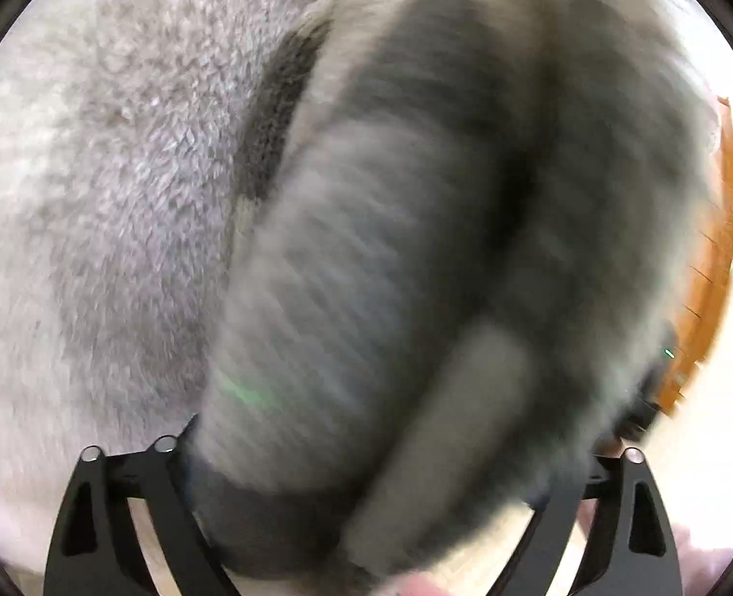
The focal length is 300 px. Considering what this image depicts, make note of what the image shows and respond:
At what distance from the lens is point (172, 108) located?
0.239 feet

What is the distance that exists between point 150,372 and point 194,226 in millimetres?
69

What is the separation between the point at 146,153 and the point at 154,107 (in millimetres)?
17

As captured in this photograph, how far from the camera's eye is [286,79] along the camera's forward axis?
0.277ft

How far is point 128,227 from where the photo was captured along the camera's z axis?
82mm

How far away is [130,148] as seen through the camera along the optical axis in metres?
0.070

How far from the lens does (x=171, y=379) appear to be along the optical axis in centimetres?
11.2

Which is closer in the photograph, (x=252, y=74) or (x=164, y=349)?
(x=252, y=74)

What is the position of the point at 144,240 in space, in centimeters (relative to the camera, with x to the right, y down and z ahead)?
(-8.2, -2.2, 8.7)

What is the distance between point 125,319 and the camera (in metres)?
0.092

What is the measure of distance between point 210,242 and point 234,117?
48 millimetres

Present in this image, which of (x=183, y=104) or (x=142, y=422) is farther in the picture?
(x=142, y=422)

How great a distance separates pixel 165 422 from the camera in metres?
0.117

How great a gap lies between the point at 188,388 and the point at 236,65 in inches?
5.48

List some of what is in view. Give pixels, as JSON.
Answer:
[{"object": "folded grey-and-white checkered sweater", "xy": [388, 289]}, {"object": "white fleece bed cover", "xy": [96, 207]}]

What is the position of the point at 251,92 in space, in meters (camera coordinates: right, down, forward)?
(-0.042, -0.075, 0.084)

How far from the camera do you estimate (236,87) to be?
8.2 cm
